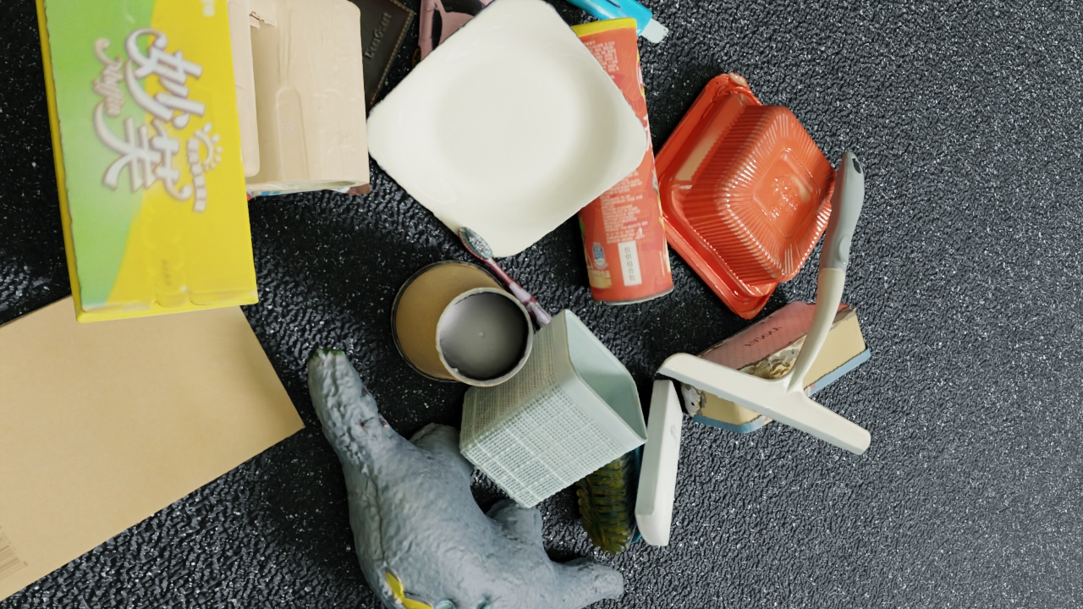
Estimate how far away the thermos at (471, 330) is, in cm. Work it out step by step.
Opposite edges: (391, 324), (532, 324)
True size parallel to the image plane ≈ 9.8 cm
Apparent size = 532 - 391 = 141 px
Focal length ≈ 780 px
Distance = focal length · true size / apparent size = 780 · 9.8 / 141 = 54.2 cm
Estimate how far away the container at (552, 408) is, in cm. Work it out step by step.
Opposite edges: (483, 473), (618, 359)
True size parallel to the image plane ≈ 13.1 cm
Apparent size = √((618 - 483)² + (473 - 359)²) = 177 px
Distance = focal length · true size / apparent size = 780 · 13.1 / 177 = 57.7 cm
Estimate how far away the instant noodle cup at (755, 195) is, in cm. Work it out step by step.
Opposite edges: (674, 128), (807, 259)
True size parallel to the image plane ≈ 16.6 cm
Apparent size = √((807 - 674)² + (259 - 128)²) = 187 px
Distance = focal length · true size / apparent size = 780 · 16.6 / 187 = 69.2 cm
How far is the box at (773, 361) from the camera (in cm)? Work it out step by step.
Opposite edges: (686, 413), (857, 318)
True size parallel to the image plane ≈ 18.2 cm
Apparent size = √((857 - 686)² + (413 - 318)²) = 196 px
Distance = focal length · true size / apparent size = 780 · 18.2 / 196 = 72.4 cm
